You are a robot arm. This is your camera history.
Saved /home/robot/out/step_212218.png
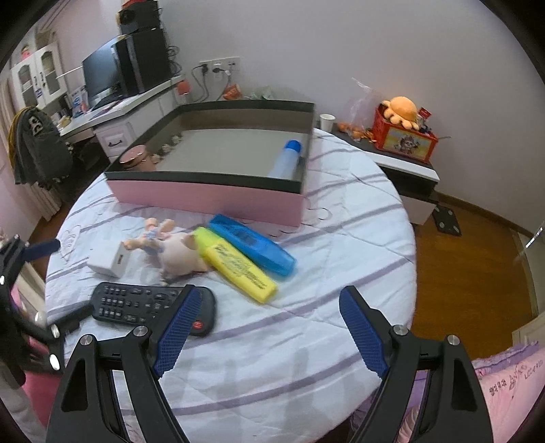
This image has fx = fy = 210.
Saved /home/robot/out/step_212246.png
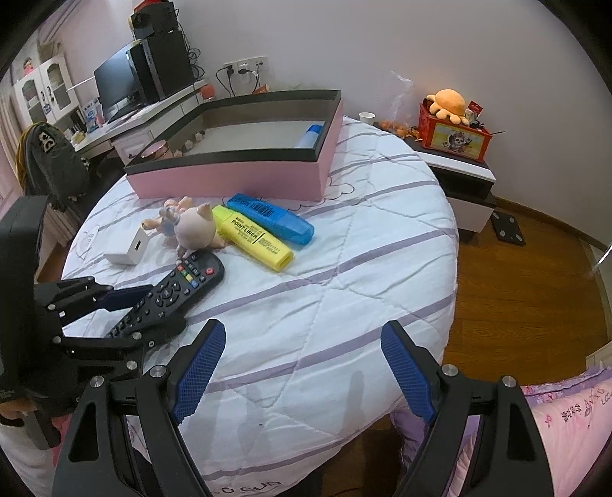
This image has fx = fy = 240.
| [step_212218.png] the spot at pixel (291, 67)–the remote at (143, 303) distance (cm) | 117 |
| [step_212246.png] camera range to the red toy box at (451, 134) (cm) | 75 |
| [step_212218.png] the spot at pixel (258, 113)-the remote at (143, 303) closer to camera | remote at (143, 303) |
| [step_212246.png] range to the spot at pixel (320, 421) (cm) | 12 |
